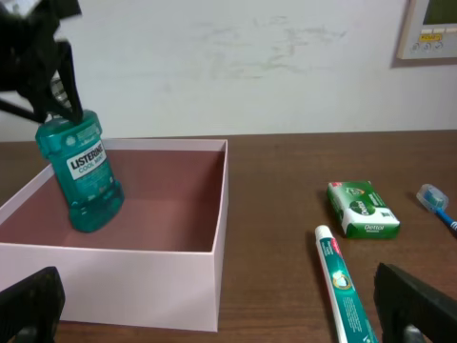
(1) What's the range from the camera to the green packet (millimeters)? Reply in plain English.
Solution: Approximately 339 mm.
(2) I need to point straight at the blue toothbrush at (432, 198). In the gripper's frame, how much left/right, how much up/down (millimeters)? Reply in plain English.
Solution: The gripper should go 280 mm to the right and 123 mm down.
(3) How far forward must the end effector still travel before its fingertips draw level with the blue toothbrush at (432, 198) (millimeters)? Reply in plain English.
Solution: 269 mm ahead.
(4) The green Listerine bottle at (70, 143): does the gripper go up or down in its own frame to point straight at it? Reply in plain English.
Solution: Move down.
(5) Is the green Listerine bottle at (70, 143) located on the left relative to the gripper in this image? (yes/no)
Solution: yes
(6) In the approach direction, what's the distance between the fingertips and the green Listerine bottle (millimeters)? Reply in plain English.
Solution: 225 mm from the fingertips.
